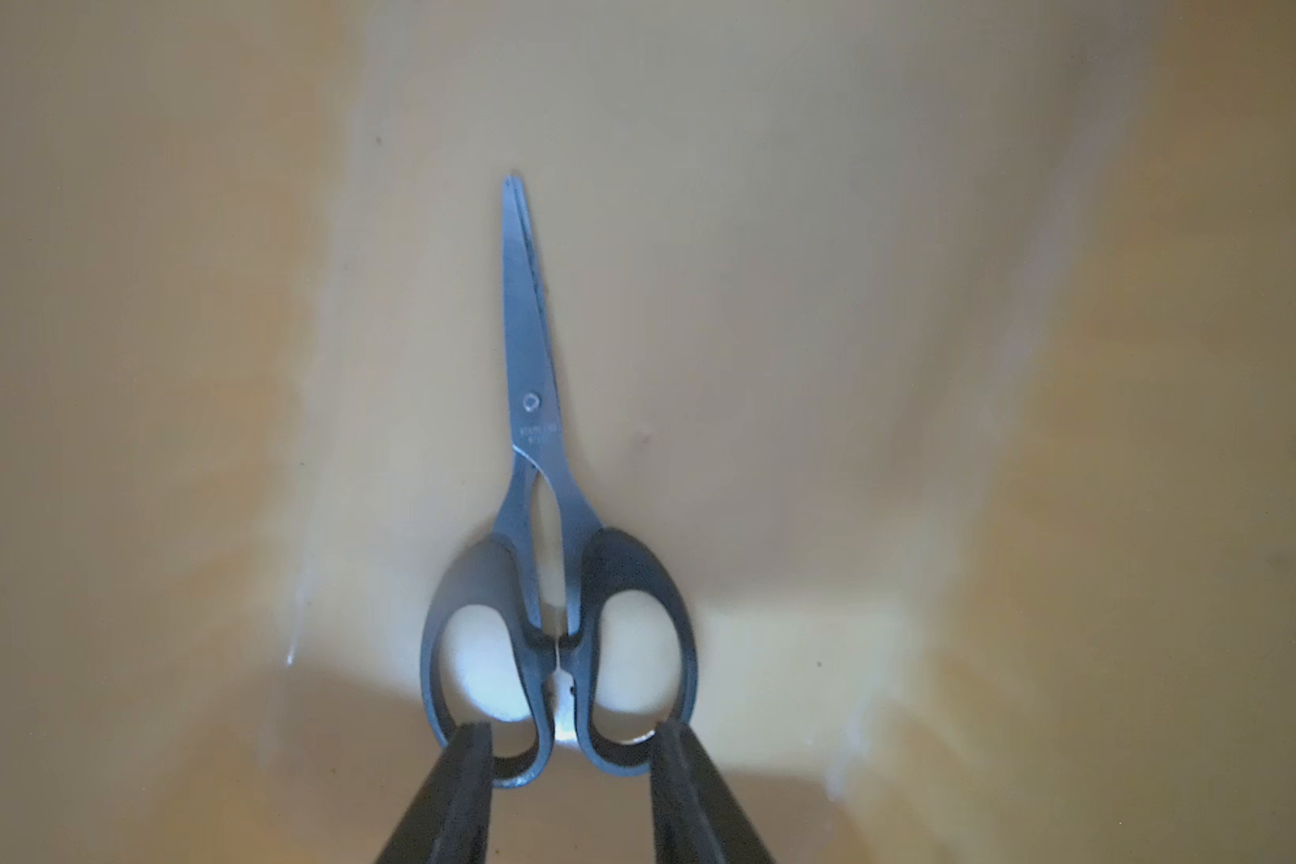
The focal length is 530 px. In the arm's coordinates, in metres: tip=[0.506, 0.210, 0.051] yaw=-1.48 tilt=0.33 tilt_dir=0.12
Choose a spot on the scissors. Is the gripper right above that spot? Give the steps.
Scissors: at (606, 561)
Spot straight below the gripper: (575, 661)
Error right in the picture: about 0.007 m
Error up in the picture: about 0.022 m
Picture right, in the arm's axes = (cos(yaw), sin(yaw)) = (cos(-1.48), sin(-1.48)) = (0.091, -0.996)
Picture up, in the arm's axes = (-sin(yaw), cos(yaw)) = (0.996, 0.091)
Move = error right * picture right + error up * picture up = 0.007 * (0.091, -0.996) + 0.022 * (0.996, 0.091) = (0.023, -0.005) m
New position = tip + move = (0.506, 0.210) + (0.023, -0.005) = (0.529, 0.205) m
Length of the move = sqrt(0.023^2 + (-0.005)^2) = 0.024 m
Lined up (within 0.02 m)? 0.024 >= 0.02, so no
